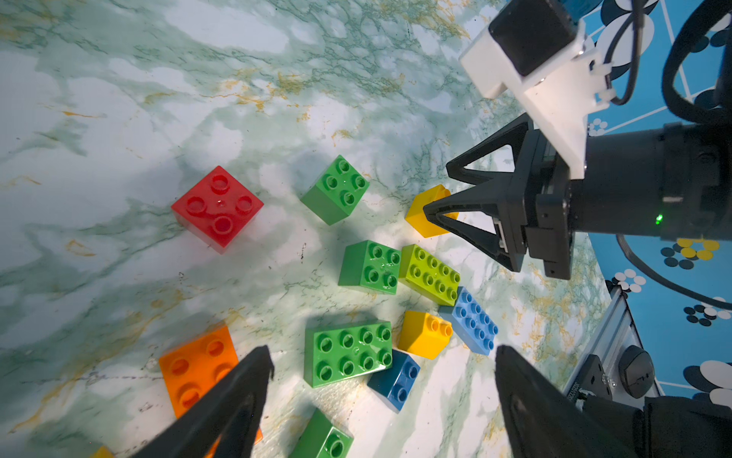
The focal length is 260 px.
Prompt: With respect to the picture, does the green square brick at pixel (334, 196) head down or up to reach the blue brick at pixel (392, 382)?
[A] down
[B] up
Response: [A] down

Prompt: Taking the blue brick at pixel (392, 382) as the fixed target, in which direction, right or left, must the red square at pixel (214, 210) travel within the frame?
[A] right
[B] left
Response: [A] right

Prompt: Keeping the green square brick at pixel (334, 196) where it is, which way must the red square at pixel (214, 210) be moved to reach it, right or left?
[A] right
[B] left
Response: [A] right

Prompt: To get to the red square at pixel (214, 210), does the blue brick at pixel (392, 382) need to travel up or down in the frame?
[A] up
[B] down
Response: [A] up

